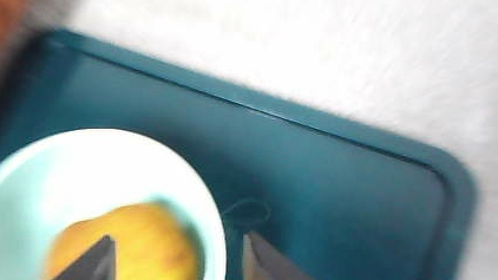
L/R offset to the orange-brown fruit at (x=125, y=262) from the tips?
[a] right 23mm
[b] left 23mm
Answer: [b]
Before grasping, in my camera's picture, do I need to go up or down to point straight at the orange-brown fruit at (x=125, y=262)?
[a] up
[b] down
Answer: [b]
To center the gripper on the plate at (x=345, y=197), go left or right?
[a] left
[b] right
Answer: [b]
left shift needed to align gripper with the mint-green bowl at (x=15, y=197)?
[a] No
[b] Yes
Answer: [b]
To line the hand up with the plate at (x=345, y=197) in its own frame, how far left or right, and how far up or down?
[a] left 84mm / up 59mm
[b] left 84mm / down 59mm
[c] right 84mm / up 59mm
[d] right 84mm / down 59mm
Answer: [d]
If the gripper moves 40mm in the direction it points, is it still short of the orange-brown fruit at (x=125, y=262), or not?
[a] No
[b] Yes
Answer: [b]
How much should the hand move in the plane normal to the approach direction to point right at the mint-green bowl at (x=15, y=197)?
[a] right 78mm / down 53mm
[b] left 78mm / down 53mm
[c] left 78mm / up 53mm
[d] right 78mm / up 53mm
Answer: [b]
